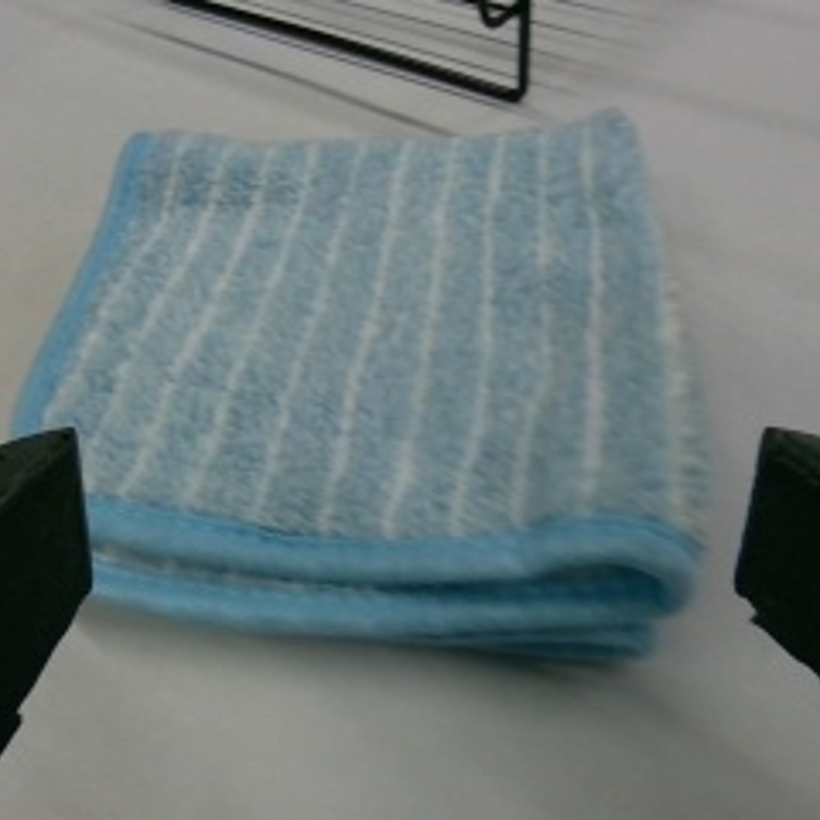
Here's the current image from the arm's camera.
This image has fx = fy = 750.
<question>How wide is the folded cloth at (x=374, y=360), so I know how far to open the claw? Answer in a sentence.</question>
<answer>The span of the folded cloth at (x=374, y=360) from edge to edge is 148 mm.</answer>
